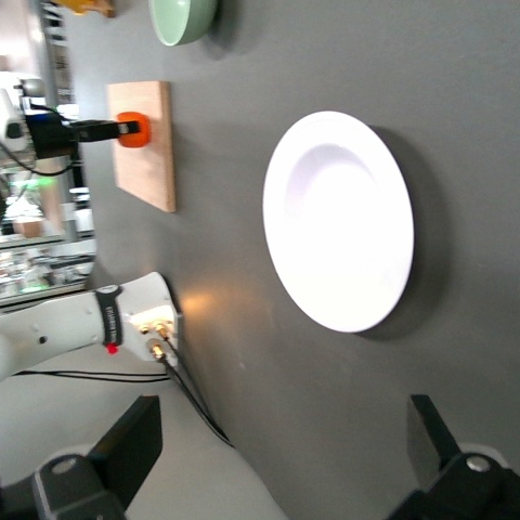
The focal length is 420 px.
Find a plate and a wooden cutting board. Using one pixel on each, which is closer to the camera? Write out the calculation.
Plate: at (337, 205), depth ~ 43.8 cm
Wooden cutting board: at (144, 172), depth ~ 87.0 cm
Compare the depths: 43.8 < 87.0
Closer to the camera: plate
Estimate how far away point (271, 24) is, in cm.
48.1
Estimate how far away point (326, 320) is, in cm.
44.9
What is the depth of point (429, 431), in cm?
12.0
